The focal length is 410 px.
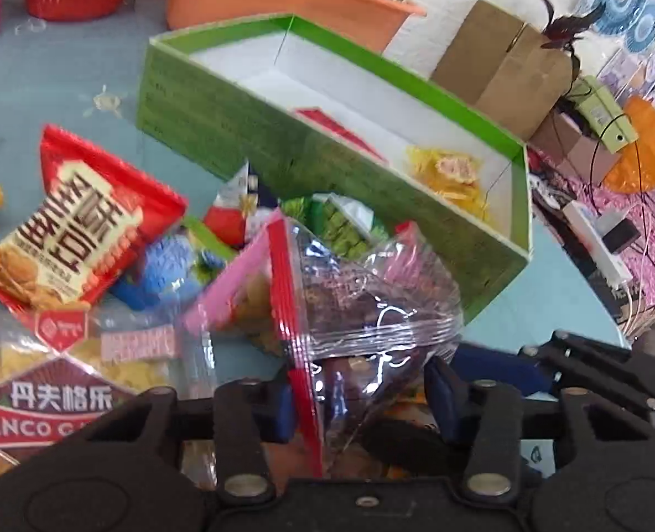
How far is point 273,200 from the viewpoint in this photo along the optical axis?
8.28 inches

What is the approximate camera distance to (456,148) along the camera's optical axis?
38.1 cm

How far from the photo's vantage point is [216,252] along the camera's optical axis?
0.189 m

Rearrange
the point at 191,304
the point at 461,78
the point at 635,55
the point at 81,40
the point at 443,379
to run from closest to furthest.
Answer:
the point at 443,379, the point at 191,304, the point at 81,40, the point at 461,78, the point at 635,55

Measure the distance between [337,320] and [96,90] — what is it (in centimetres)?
29.5

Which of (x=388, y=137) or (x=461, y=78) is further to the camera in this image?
(x=461, y=78)

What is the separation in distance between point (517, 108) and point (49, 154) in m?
0.851

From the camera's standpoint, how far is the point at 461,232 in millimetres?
213

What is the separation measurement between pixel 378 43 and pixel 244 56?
18.7cm

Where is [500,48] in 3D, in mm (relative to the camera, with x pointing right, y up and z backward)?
(318, 415, -653)

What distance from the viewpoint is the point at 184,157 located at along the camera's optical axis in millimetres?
262

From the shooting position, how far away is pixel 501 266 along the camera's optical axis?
8.53 inches

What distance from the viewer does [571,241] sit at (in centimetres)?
59.7

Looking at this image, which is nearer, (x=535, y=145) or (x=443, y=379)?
(x=443, y=379)

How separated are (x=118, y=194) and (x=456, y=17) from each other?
31.46 inches

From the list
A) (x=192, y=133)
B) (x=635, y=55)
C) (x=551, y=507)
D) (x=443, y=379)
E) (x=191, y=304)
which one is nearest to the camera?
(x=551, y=507)

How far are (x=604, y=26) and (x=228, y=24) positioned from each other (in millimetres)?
1097

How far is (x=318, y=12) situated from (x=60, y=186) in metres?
0.340

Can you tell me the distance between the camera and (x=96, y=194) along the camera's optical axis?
0.155 meters

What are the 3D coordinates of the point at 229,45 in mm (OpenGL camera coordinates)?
(-87, 185, -308)

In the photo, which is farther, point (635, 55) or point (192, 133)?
point (635, 55)

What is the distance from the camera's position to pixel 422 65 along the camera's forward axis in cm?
78.4

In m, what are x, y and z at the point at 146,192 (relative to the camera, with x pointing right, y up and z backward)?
(-0.083, 0.033, -0.174)
